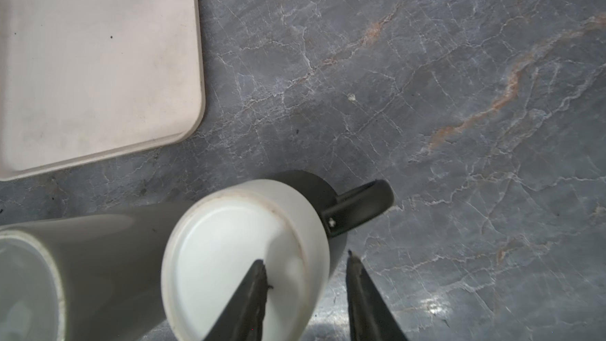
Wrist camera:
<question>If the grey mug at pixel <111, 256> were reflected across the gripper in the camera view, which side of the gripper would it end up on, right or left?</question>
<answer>Right.</answer>
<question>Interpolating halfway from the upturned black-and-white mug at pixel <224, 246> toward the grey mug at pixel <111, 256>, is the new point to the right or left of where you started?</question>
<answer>Left.</answer>
